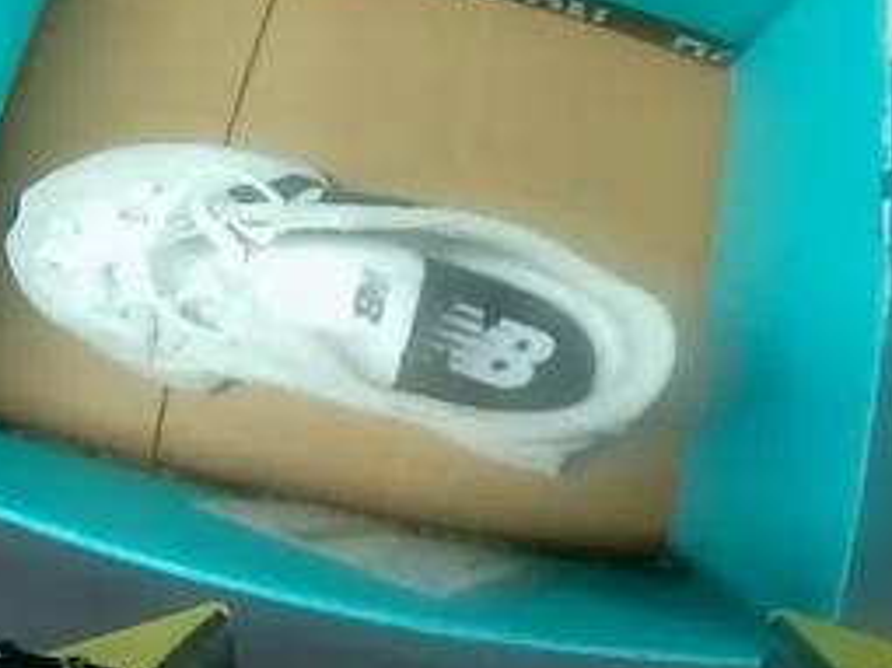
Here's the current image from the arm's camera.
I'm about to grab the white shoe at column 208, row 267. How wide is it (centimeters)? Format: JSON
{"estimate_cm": 7.3}
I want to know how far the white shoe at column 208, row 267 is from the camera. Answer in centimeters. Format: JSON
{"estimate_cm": 25.5}
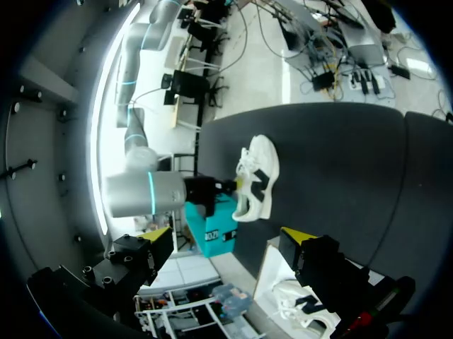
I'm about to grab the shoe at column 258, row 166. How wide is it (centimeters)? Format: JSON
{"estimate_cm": 11.8}
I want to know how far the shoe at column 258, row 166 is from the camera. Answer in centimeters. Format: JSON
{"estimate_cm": 43.9}
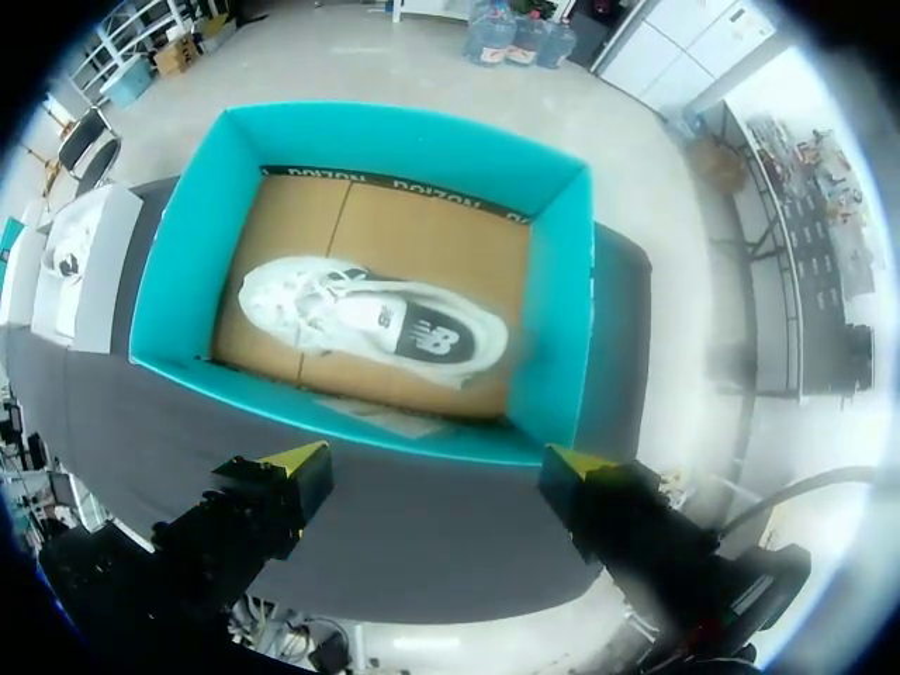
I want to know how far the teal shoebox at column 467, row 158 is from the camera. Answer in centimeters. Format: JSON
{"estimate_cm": 27.2}
